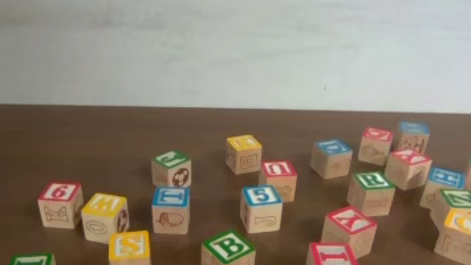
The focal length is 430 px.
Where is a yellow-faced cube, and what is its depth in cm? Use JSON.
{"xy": [105, 210], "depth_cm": 36.2}
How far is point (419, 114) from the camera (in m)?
0.611
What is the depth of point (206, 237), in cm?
37.8
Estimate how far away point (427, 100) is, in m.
0.608
